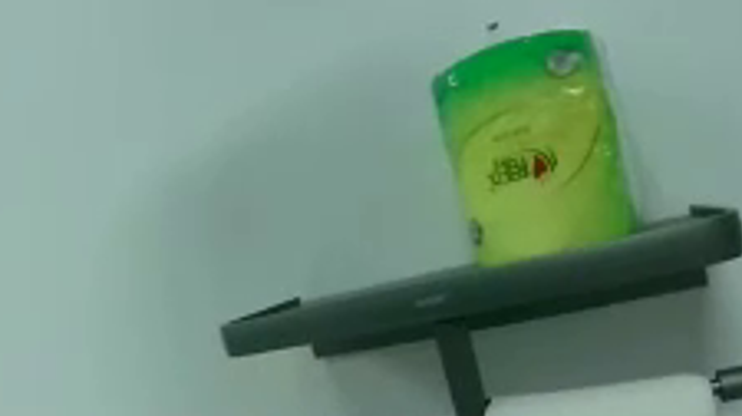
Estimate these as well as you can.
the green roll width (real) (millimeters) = 77
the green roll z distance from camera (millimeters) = 220
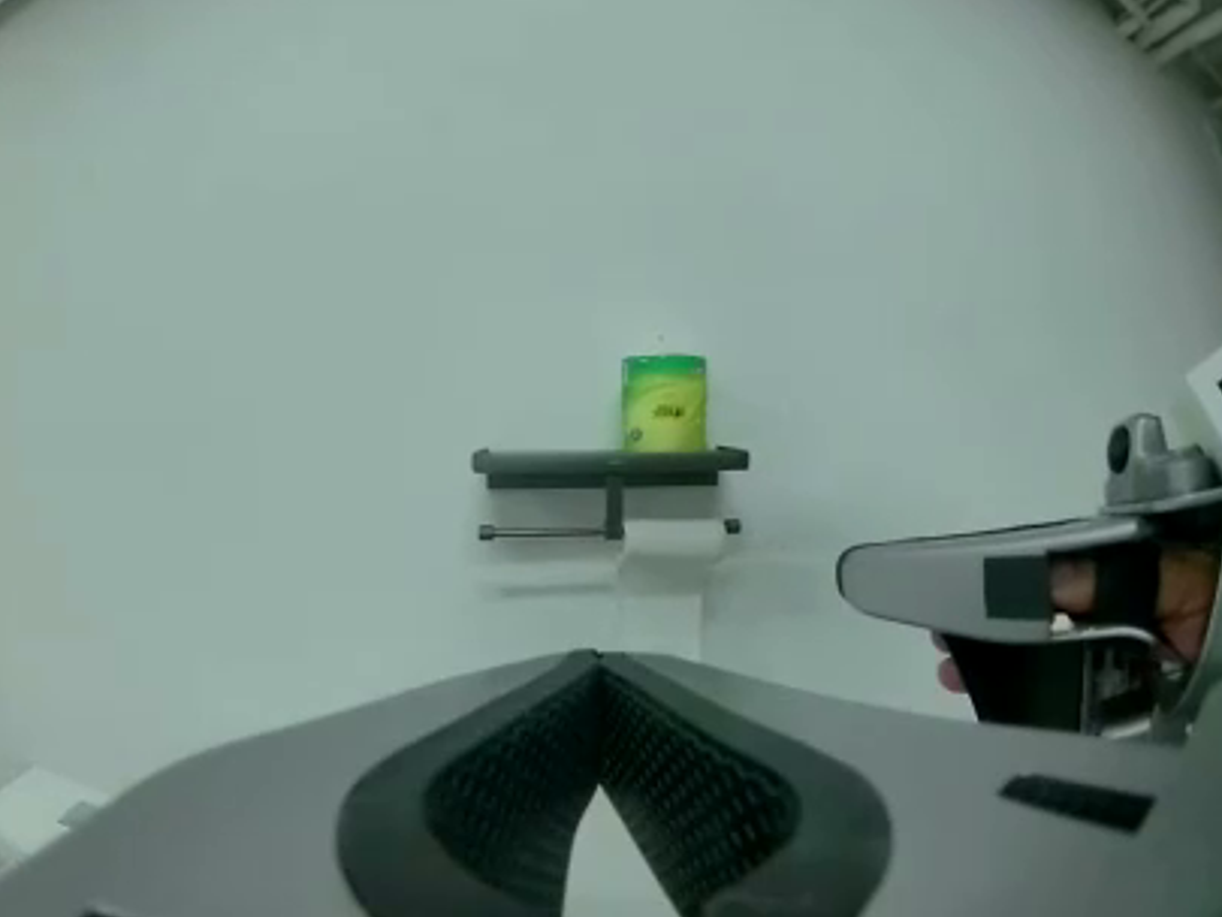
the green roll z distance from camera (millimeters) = 464
